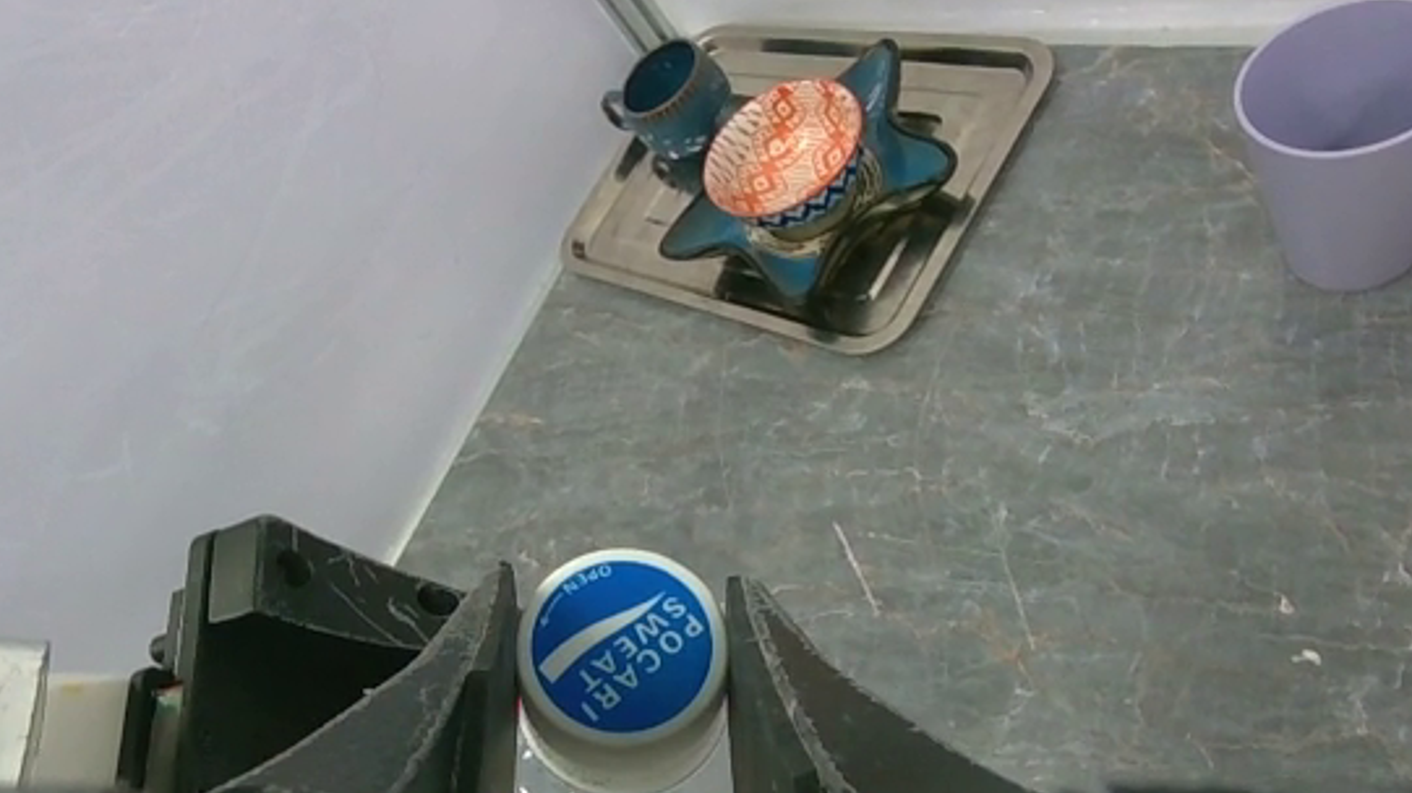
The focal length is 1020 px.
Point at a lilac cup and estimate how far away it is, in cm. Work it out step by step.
Pixel: (1353, 103)
Endpoints: (1300, 276), (1380, 0)
Size in pixels = √((1380 - 1300)² + (276 - 0)²) = 287 px
True size ≈ 13.4 cm
Depth = focal length × true size / size in pixels = 1020 × 13.4 / 287 = 47.6 cm
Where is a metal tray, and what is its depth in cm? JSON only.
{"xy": [974, 89], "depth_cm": 71.3}
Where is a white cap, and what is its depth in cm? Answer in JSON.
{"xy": [622, 627], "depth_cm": 12.5}
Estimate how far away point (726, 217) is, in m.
0.734
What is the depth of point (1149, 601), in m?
0.510
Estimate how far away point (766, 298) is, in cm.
73.1
